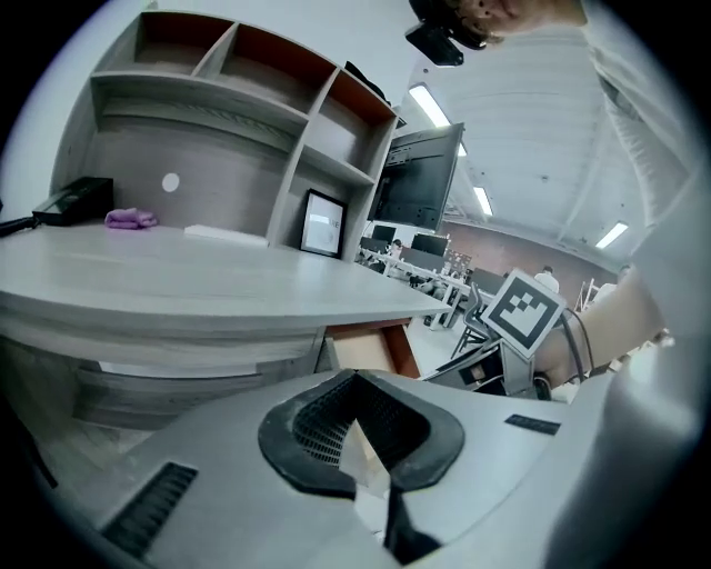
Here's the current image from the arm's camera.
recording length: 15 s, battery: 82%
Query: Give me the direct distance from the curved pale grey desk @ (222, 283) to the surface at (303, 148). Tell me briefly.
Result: ~40.5 centimeters
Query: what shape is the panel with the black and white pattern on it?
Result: square
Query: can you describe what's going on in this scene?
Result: a gripper is held in front of a pale wooden desk with shelves above it and an open drawer below. someone in a white top is leaning in from the right. behind them is an open office with more desks, monitors and ceiling lights.
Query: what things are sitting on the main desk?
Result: a black box-like item, a folded purple cloth, a flat white item, a black-framed picture or screen
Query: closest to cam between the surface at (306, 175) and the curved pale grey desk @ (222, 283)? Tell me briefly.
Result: Looks like the curved pale grey desk @ (222, 283).
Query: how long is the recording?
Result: the recording is 15 seconds long.
